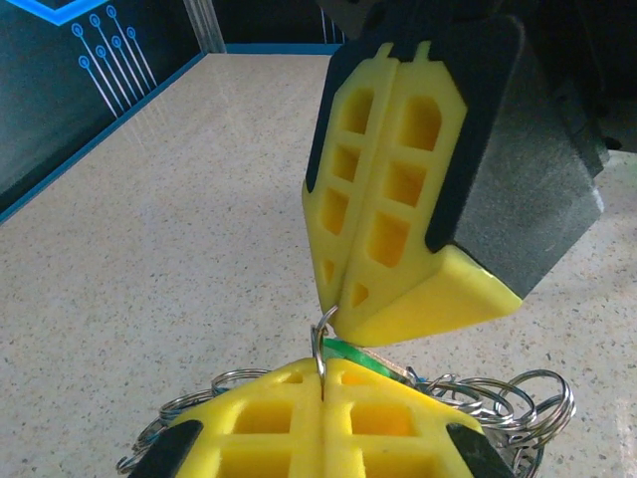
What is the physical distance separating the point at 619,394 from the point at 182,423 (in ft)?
0.977

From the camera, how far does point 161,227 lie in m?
0.430

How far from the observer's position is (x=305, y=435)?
60 millimetres

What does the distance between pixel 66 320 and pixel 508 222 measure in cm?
40.5

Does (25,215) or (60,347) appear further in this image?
(25,215)

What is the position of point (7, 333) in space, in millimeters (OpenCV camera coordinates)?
(-292, 89, 360)

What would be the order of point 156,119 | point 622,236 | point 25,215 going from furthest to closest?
1. point 156,119
2. point 25,215
3. point 622,236

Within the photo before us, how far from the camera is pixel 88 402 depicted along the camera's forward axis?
0.301 metres

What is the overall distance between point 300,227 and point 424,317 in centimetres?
32.0

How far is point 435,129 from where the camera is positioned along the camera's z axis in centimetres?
7.9

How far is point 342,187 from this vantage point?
0.092 meters

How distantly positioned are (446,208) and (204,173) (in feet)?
1.505

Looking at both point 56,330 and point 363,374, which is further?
point 56,330

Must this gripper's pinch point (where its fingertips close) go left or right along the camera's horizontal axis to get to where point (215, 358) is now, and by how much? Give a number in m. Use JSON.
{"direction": "left", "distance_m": 0.084}

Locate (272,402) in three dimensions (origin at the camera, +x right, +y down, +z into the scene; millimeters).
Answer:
(-9, 30, 71)

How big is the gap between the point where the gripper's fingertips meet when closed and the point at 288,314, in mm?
241

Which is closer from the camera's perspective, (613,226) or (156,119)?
(613,226)

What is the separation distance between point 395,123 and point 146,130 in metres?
0.597

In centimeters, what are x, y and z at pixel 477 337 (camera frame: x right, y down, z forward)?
(12.0, 7.5, 29.2)

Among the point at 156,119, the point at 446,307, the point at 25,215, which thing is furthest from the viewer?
the point at 156,119

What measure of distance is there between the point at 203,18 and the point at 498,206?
856 millimetres

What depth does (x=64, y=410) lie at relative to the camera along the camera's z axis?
0.982 ft

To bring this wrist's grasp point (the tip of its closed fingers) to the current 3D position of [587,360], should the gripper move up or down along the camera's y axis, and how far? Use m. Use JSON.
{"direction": "down", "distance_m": 0.052}

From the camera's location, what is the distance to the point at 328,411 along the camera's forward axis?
67 millimetres

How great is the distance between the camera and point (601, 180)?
1.249 feet

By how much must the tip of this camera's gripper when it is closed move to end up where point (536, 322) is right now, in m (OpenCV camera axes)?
(0.165, 0.029, 0.200)

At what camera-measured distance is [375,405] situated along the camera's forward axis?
7.1cm
